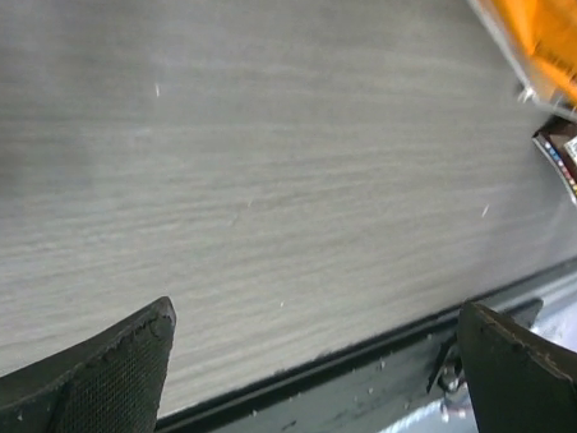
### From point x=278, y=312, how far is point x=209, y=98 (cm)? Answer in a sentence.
Taking depth into account, point x=278, y=312 and point x=209, y=98 are 13.6cm apart.

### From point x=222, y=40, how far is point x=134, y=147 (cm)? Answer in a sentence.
Taking depth into account, point x=222, y=40 and point x=134, y=147 are 5.0cm apart.

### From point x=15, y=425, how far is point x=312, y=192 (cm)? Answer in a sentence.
Taking depth into account, point x=15, y=425 and point x=312, y=192 are 19.6cm apart.

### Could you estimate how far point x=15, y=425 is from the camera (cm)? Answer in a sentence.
In camera coordinates, point x=15, y=425 has a depth of 6.7cm.

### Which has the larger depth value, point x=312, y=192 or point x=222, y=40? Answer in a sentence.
In terms of distance to the camera, between point x=312, y=192 and point x=222, y=40 the larger belongs to point x=312, y=192.

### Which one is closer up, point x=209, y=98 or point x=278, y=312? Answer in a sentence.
Of point x=209, y=98 and point x=278, y=312, the one in front from the camera's view is point x=209, y=98.

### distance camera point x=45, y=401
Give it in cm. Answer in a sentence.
The image puts point x=45, y=401 at a depth of 7.4cm.

